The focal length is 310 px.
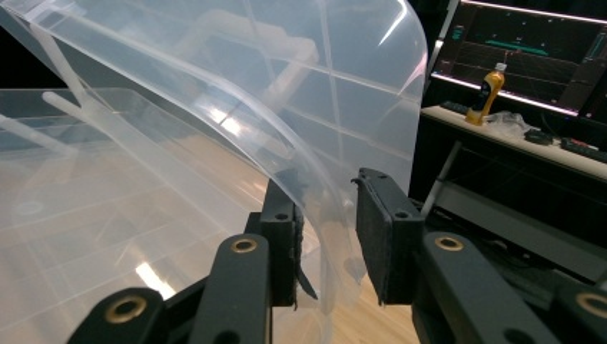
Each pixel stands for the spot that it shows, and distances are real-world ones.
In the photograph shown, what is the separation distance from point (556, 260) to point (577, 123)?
0.609m

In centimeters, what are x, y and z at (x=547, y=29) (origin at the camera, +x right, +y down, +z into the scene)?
(97.0, -56.4, 122.4)

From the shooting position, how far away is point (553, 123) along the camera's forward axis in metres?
1.296

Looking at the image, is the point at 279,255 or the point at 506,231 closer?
the point at 279,255

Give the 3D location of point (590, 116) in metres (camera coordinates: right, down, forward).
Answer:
(1.135, -0.217, 1.220)

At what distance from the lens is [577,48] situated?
1.188 meters

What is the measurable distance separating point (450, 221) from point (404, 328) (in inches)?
72.01

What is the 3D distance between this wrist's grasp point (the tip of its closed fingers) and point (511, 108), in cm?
155.9

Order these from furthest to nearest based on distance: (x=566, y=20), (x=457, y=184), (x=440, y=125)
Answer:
(x=457, y=184)
(x=566, y=20)
(x=440, y=125)

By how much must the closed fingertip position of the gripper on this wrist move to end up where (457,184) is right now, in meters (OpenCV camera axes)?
(0.784, 0.057, 1.479)

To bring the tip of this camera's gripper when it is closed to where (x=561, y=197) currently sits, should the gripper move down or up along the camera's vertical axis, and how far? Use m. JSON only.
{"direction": "down", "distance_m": 0.117}

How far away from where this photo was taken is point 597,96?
1.191 m

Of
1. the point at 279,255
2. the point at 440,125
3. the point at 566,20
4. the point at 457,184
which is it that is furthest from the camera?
the point at 457,184

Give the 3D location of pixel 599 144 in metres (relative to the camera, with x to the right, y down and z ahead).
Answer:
(1.183, -0.111, 1.236)

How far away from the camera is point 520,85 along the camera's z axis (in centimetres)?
132.0

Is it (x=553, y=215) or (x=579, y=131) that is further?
(x=553, y=215)

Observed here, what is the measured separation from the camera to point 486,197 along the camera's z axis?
5.244ft

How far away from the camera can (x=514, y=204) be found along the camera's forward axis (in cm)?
162.4

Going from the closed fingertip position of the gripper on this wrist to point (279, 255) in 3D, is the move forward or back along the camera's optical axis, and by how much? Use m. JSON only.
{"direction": "back", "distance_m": 0.035}

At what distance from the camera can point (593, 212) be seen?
4.796 feet

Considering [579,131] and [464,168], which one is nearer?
[579,131]

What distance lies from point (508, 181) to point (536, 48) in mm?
668

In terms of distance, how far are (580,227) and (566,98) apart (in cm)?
68.8

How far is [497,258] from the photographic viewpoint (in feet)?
5.740

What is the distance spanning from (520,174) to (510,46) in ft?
2.129

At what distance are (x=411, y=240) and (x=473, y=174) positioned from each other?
1849 millimetres

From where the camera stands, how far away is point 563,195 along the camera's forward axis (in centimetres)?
151.1
